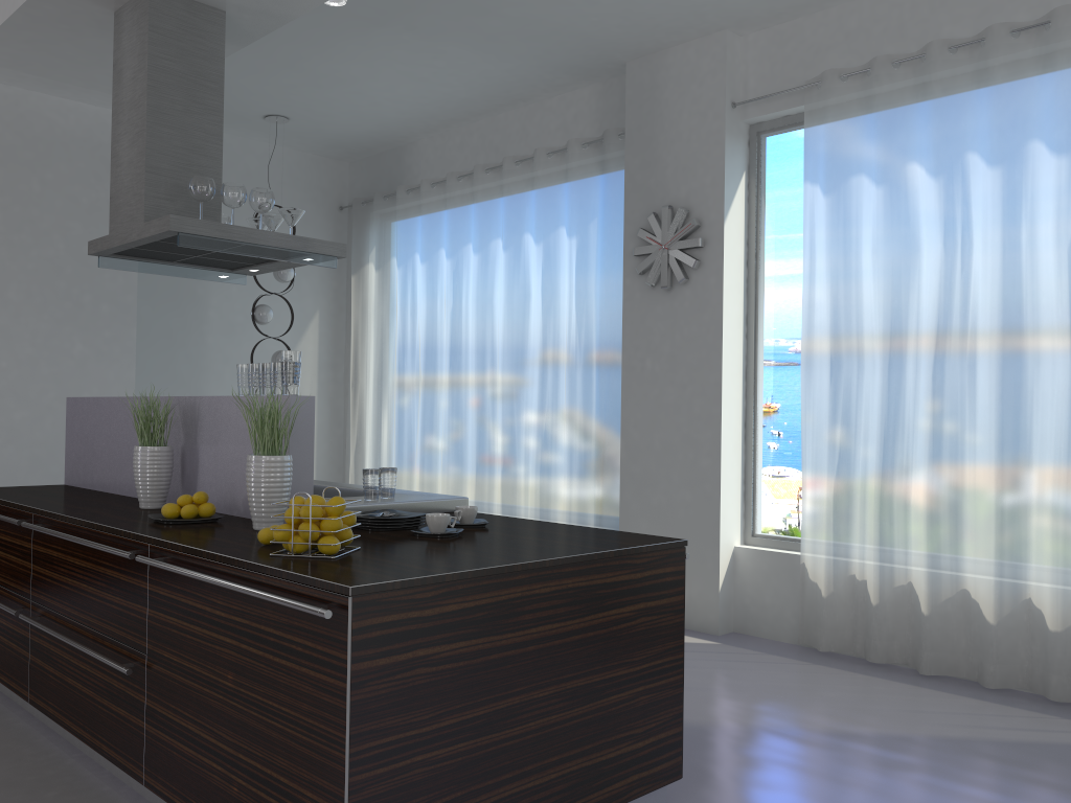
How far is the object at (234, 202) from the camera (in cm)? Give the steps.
Edge pixels: (232, 185), (232, 224)
Physical size ~ 18.9 cm
Apparent size = 224 - 185 = 39 px
Focal length ~ 930 px
Depth = focal length * physical size / apparent size = 930 * 18.9 / 39 = 450.7 cm
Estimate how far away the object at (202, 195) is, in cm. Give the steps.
Edge pixels: (190, 179), (203, 219)
Physical size ~ 19.2 cm
Apparent size = sqrt((203 - 190)**2 + (219 - 179)**2) = 42 px
Depth = focal length * physical size / apparent size = 930 * 19.2 / 42 = 425.1 cm
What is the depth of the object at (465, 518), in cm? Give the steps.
Edge pixels: (449, 523), (487, 523)
Physical size ~ 13.3 cm
Apparent size = 487 - 449 = 38 px
Depth = focal length * physical size / apparent size = 930 * 13.3 / 38 = 325.5 cm
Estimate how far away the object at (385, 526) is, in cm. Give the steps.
Edge pixels: (355, 526), (425, 525)
Physical size ~ 23.7 cm
Apparent size = sqrt((425 - 355)**2 + (526 - 525)**2) = 70 px
Depth = focal length * physical size / apparent size = 930 * 23.7 / 70 = 314.9 cm
